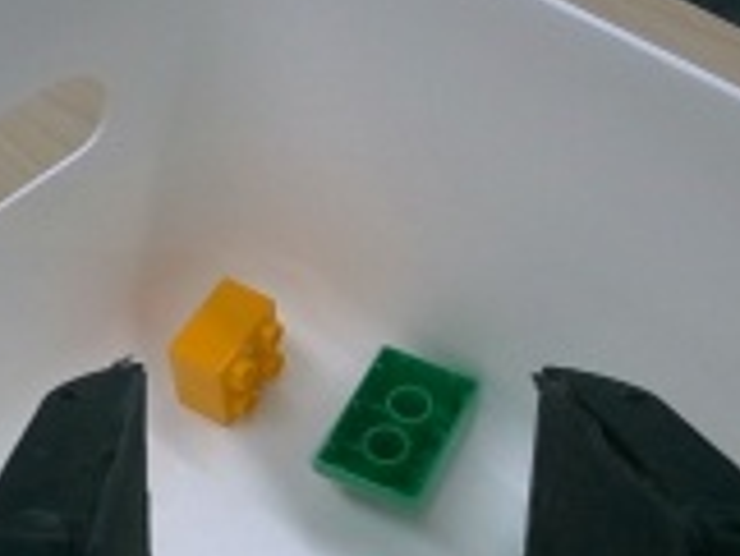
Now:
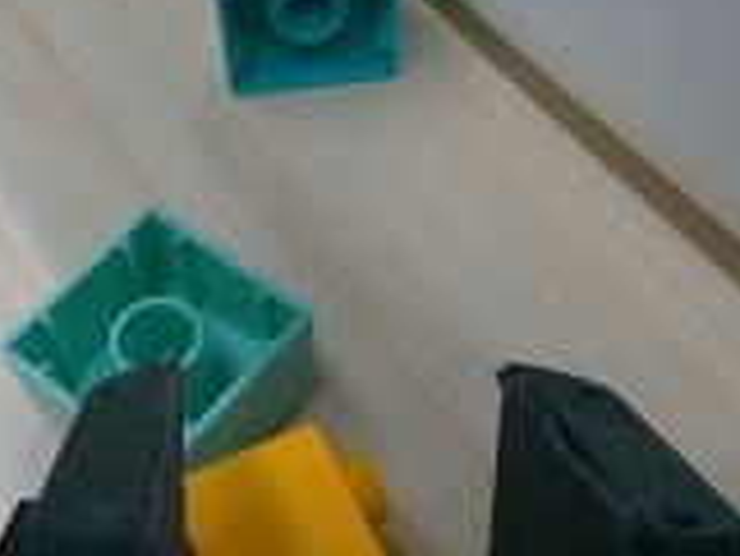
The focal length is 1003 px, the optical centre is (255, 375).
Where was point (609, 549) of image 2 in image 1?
on the gripper
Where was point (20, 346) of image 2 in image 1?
out of view
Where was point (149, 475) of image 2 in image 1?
on the gripper
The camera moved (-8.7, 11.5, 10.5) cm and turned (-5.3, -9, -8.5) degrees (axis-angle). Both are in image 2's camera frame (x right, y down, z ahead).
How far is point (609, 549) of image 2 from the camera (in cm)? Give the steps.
Same point in image 1: it moves with the camera, so can't triangulate
Depth ≈ 7.4 cm
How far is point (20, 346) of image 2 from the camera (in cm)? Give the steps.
Same point in image 1: out of view, so can't triangulate
Depth ≈ 13.9 cm
